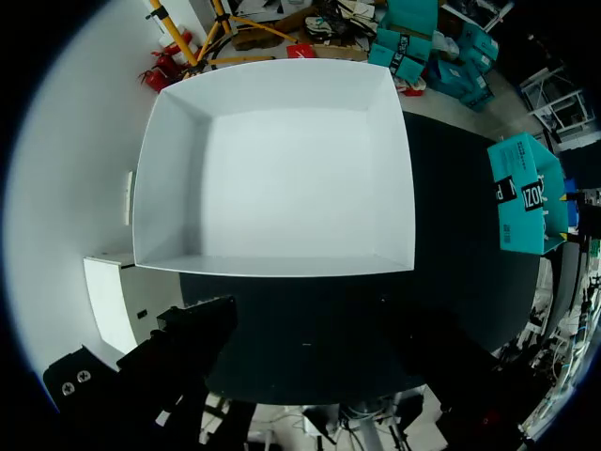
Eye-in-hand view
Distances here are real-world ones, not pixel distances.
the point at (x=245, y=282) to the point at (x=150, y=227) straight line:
19.6 centimeters.
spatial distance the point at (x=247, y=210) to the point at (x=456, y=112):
176.1 centimeters.
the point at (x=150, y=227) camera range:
24.2 centimeters.
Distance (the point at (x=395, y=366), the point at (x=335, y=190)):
41.8 centimeters.
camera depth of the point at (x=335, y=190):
34.2 centimeters.
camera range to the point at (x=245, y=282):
34.7 centimeters.
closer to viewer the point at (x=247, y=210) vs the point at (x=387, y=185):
The point at (x=387, y=185).
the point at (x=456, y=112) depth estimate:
103.4 centimeters.
